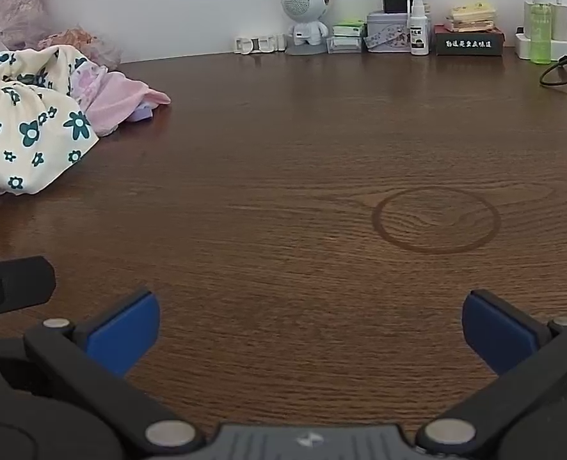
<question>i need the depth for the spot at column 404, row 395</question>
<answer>6.7 inches</answer>
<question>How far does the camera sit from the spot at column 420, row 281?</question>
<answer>9.0 inches</answer>
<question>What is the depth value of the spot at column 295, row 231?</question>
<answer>11.1 inches</answer>
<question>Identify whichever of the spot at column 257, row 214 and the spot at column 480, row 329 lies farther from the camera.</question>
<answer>the spot at column 257, row 214</answer>
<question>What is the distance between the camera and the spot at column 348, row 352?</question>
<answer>7.7 inches</answer>
